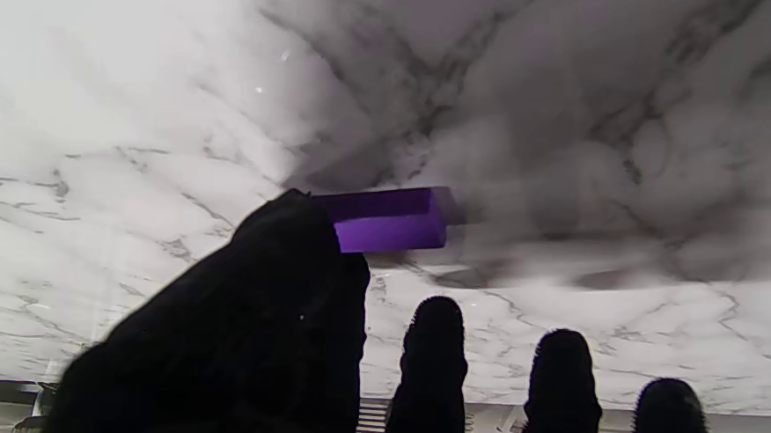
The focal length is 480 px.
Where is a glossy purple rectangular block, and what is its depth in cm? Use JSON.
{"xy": [388, 220], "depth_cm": 10.8}
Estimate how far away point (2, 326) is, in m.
0.295
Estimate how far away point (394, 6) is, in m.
0.067
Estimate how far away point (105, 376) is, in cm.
5.9
